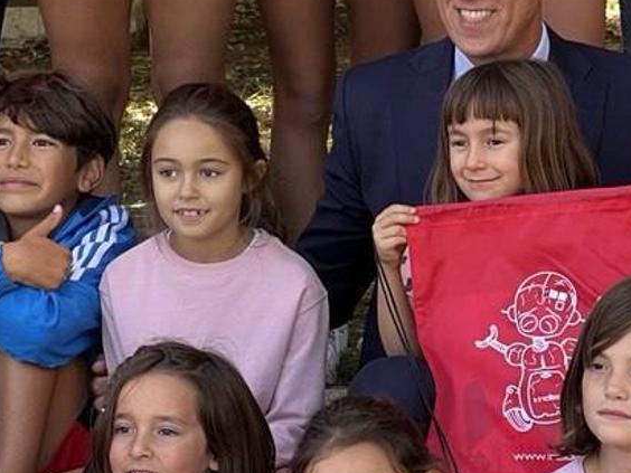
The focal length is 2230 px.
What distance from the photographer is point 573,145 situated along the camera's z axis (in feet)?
14.4

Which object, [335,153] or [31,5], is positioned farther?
[31,5]

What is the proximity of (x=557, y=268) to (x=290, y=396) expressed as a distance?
0.64 metres

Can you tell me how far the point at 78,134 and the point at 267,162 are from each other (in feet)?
1.38

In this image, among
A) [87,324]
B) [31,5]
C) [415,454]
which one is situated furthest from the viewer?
[31,5]

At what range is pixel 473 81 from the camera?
4.37 m

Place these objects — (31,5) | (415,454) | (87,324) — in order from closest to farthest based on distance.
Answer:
(415,454) < (87,324) < (31,5)

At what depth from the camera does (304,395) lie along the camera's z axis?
458 cm

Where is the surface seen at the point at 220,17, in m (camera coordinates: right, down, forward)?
(-0.21, -0.50, 5.06)

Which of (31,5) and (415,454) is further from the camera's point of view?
(31,5)

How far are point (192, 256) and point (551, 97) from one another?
2.75 feet

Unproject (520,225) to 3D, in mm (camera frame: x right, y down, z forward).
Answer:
(396, -22, 4284)

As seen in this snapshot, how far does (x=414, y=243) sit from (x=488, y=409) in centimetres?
35

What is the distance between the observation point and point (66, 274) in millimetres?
4674

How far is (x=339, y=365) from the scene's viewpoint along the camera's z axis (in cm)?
551

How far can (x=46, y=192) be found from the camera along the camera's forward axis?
15.7 feet

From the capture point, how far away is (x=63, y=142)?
4.79 metres

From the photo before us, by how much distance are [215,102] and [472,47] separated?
549 mm

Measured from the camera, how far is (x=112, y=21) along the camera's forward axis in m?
5.05

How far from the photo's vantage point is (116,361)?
15.2 feet

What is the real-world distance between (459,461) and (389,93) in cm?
84

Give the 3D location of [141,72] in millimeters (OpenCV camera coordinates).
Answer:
(-738, -700, 9541)

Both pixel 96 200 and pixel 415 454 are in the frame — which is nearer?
pixel 415 454
